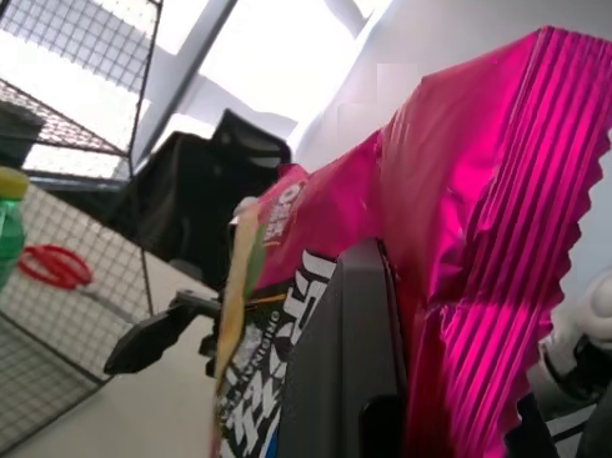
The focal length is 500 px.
Would you say point (x=432, y=86) or point (x=140, y=347) is farther from the camera? Tell me briefly. Answer: Point (x=140, y=347) is deeper.
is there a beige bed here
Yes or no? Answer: No.
Give a pixel on the pink snack bag, and its distance along the optical axis in cm. Answer: (x=487, y=191), 7 cm
